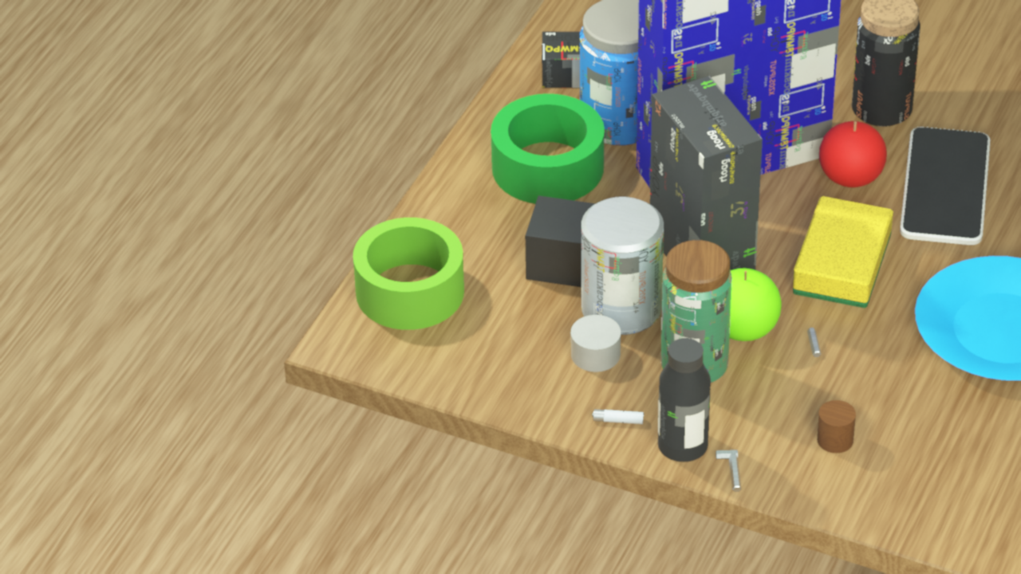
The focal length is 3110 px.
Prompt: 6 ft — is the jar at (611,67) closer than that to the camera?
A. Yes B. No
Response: B. No

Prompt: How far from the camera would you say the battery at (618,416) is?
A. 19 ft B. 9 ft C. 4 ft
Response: B. 9 ft

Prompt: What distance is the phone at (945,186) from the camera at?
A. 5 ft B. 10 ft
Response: B. 10 ft

